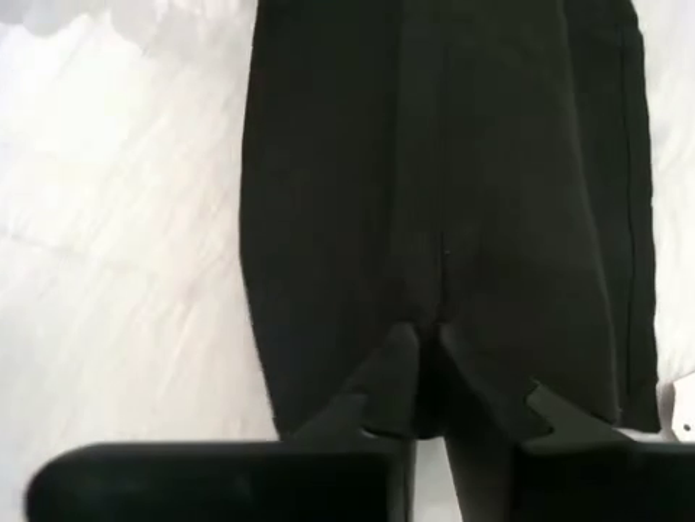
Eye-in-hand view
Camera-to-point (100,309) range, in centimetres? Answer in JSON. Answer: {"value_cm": 23.4}
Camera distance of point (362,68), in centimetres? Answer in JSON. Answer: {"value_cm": 24.3}
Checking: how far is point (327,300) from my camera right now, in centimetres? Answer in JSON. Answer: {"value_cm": 21.2}
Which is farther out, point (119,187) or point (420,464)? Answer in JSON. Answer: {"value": "point (119,187)"}
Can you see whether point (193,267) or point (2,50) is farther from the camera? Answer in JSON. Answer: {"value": "point (2,50)"}
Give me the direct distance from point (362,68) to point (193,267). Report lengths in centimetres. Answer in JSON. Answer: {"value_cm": 13.2}
